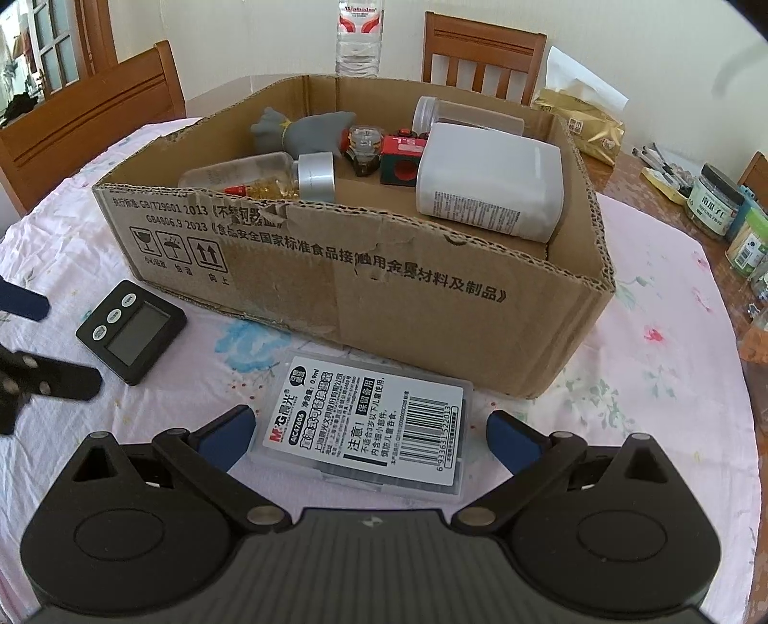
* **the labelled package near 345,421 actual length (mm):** 82
